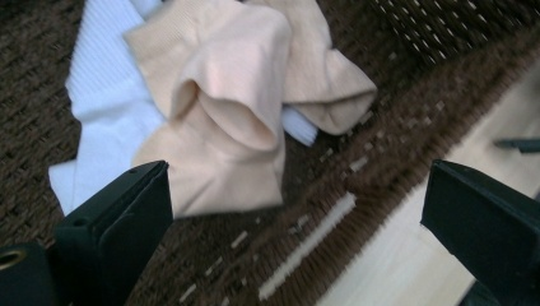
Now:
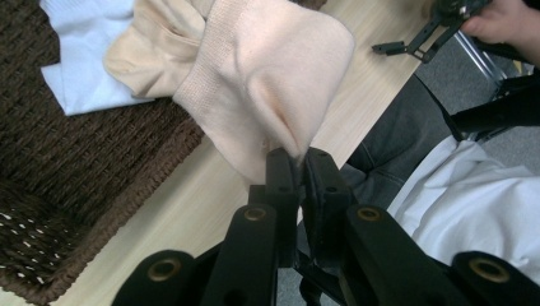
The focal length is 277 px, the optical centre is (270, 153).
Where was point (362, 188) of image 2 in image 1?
out of view
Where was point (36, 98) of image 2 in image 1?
[37, 206]
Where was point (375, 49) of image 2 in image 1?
[500, 143]
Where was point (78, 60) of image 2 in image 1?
[100, 157]
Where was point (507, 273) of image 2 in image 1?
on the gripper
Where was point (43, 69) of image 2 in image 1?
[52, 169]
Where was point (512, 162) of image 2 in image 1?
out of view
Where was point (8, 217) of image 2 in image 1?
out of view
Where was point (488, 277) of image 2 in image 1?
on the gripper
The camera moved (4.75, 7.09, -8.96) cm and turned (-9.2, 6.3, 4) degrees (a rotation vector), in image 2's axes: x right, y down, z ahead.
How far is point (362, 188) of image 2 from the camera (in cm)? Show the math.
Match in image 1: out of view, so can't triangulate
Depth by eye ≈ 49.4 cm
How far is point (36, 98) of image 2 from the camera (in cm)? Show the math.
Match in image 1: (37, 206)
Lens distortion: small
Corrected for the turn = (37, 206) rotated by (9.2, -6.3, -4) degrees = (-11, 182)
Parallax in y = 182 - 98 = 84 px
Pixels from centre = 182 - 153 = 29 px
Depth = (focal length · move down - pixels from centre · move ahead) / parallax = (277 · 7.09 - 29 · (-8.96)) / 84 = (1963.93 - (-259.84)) / 84 = 2223.77 / 84 = 26.5 cm
